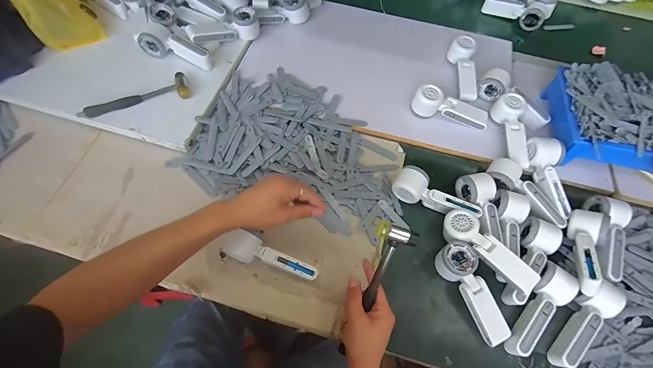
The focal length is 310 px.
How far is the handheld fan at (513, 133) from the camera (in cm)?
64.7
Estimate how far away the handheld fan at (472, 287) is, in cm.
52.3
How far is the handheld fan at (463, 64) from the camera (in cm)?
73.3
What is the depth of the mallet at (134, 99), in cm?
65.4
